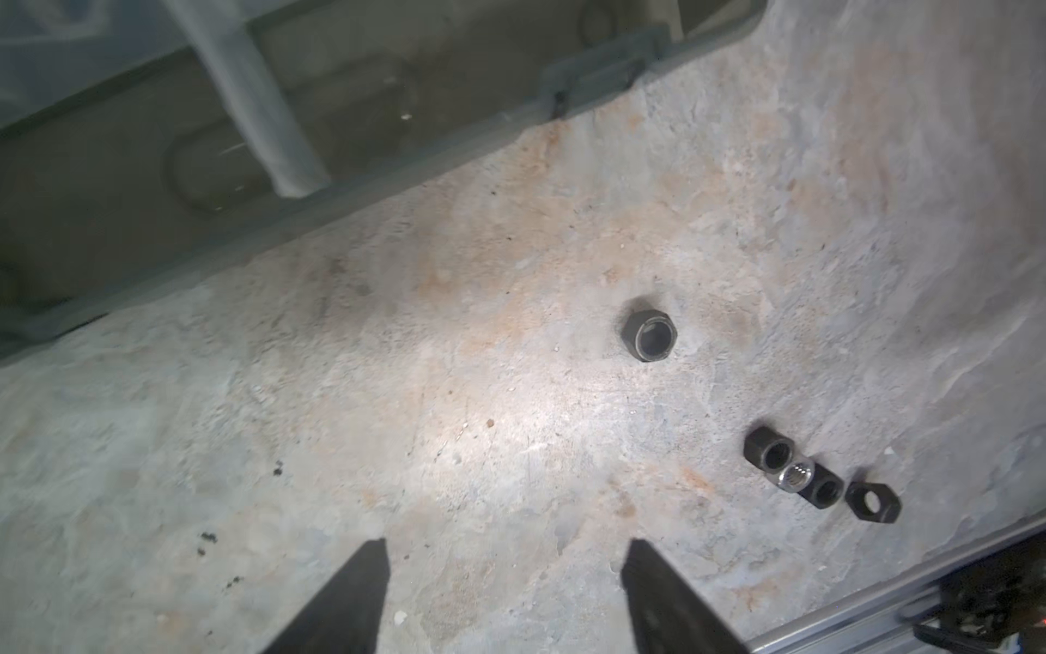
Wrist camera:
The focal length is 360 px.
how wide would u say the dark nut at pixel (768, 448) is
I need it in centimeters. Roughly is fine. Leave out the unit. 3
